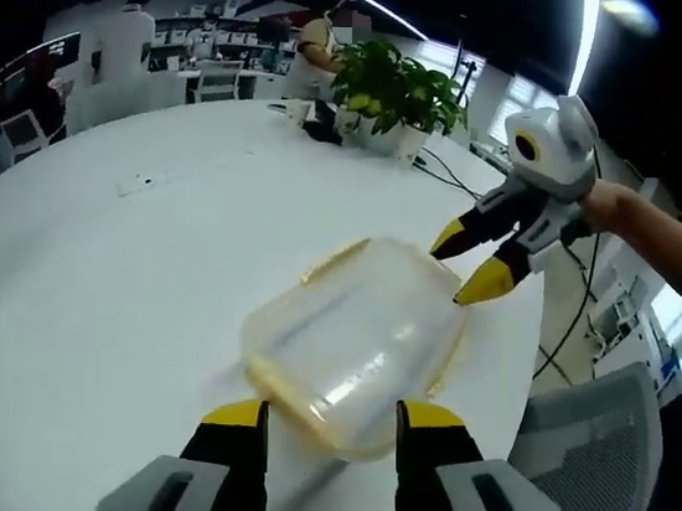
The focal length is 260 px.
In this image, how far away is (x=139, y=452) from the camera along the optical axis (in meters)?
0.098

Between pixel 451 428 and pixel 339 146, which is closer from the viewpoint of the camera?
pixel 451 428

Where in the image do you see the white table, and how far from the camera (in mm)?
(127,259), 210 mm

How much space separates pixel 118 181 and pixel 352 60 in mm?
589

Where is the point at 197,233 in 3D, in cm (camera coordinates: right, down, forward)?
(-16.3, -2.8, 26.8)

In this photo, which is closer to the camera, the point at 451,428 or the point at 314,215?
the point at 451,428

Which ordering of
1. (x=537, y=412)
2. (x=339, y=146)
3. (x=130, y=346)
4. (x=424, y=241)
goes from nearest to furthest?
(x=130, y=346), (x=537, y=412), (x=424, y=241), (x=339, y=146)

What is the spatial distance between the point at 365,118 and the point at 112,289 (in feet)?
2.219

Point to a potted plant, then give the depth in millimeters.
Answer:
(393, 86), 538 millimeters

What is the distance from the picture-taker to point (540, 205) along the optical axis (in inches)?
7.23

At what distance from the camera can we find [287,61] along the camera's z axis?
11.341ft

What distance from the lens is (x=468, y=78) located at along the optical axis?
59.90 inches

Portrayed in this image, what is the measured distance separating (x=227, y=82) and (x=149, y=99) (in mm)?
911

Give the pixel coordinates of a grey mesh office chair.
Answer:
(585, 445)

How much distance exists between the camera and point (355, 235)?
350mm

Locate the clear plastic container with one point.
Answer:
(356,340)

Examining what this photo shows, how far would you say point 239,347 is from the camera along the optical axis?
189 mm

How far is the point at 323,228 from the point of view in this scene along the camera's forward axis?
340 millimetres

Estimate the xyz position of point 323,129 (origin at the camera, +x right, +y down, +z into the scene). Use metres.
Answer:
(-0.048, -0.358, 0.683)

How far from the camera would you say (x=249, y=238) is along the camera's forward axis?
0.939 feet

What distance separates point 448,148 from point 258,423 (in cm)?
143.6
